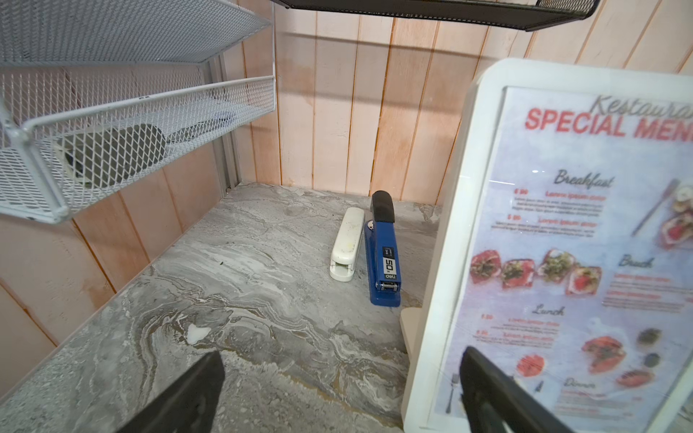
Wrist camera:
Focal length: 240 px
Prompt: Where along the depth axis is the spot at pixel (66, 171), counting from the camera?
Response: 13.5 cm.

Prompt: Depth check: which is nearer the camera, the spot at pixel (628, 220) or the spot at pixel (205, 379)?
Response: The spot at pixel (205, 379).

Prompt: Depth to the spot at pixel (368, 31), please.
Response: 35.7 cm.

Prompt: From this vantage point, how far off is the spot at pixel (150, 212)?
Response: 34.9 cm.

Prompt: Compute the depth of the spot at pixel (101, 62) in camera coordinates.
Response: 22.4 cm.

